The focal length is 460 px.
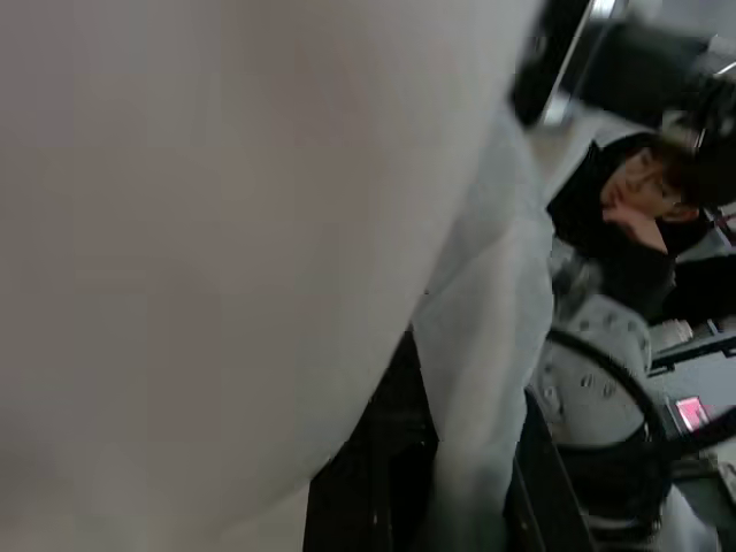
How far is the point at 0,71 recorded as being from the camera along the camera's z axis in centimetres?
12.0

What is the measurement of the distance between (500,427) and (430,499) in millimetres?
13

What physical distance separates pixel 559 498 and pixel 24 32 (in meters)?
0.16

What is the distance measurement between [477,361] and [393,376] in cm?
1.2

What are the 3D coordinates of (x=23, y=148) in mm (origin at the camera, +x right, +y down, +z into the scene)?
(-89, -33, 115)

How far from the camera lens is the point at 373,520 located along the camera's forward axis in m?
0.05

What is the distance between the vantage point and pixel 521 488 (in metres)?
0.05

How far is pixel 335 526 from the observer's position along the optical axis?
0.167 feet

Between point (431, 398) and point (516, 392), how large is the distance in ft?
0.04

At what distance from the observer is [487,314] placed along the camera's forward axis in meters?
0.06

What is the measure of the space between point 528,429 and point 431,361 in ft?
0.05

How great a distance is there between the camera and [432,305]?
0.220ft

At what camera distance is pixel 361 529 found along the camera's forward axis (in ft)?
0.17

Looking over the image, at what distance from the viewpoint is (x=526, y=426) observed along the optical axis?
2.34 inches

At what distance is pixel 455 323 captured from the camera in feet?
0.20

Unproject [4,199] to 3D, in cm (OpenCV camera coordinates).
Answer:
(-9.3, -2.0, 11.4)

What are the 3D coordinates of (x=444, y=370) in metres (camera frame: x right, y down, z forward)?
(0.010, 0.012, 0.060)

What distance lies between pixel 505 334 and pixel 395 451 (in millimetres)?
21
